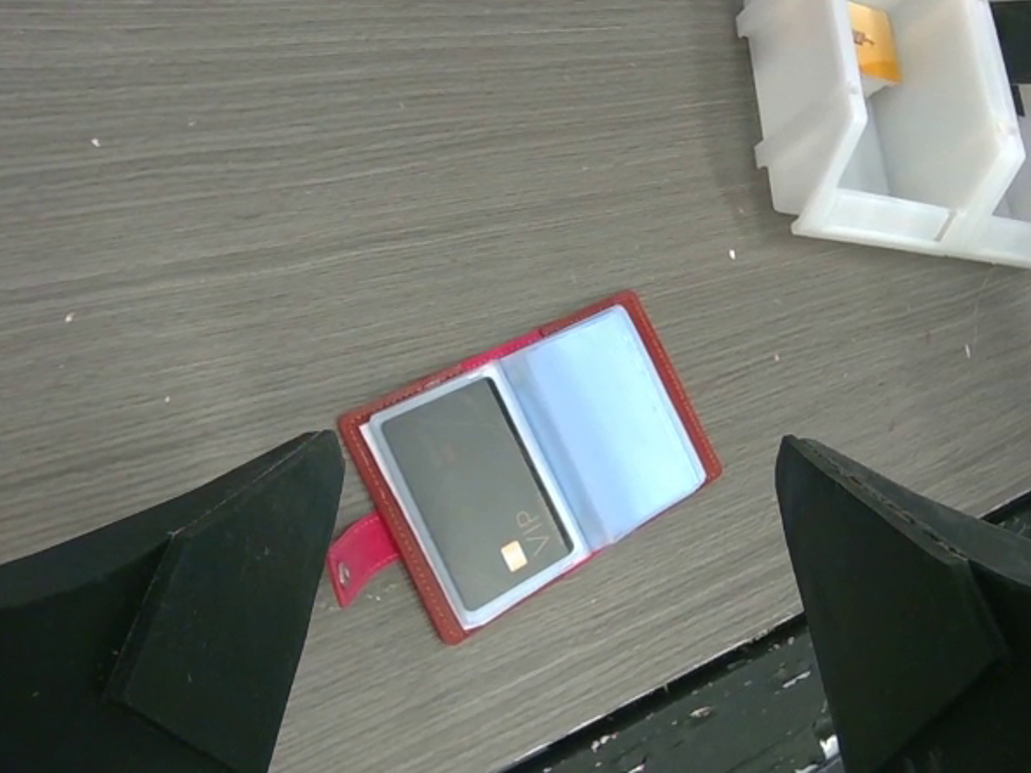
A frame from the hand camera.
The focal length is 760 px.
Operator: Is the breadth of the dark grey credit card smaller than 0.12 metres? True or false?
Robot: True
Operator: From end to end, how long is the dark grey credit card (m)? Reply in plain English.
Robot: That's around 0.085 metres.
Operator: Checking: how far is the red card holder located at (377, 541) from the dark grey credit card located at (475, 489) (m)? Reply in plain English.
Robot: Somewhere around 0.045 metres.
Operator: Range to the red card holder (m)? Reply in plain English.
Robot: Close to 0.300 metres.
